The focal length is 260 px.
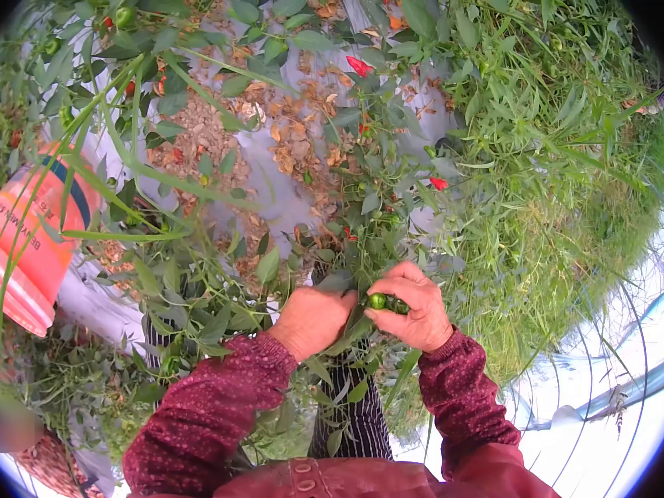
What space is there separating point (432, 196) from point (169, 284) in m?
0.482

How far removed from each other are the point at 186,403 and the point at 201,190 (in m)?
0.453

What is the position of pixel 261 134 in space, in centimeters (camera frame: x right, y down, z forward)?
(-14.2, -23.5, 47.4)

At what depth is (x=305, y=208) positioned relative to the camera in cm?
63.9

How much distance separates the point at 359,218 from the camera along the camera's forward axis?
1.287ft

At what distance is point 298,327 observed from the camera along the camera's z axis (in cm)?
29.6

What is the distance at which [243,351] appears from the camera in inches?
10.43

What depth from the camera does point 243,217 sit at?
0.596 meters

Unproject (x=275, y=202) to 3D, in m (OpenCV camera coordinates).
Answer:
(-0.136, -0.112, 0.603)

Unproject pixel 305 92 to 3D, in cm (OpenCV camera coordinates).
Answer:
(-4.8, -30.5, 43.0)

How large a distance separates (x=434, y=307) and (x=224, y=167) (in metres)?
0.480

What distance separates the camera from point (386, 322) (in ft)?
0.928

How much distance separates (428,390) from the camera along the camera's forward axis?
296mm

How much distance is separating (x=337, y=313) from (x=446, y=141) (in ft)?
1.517

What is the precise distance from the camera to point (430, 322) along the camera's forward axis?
0.893 ft

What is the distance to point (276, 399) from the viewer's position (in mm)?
257
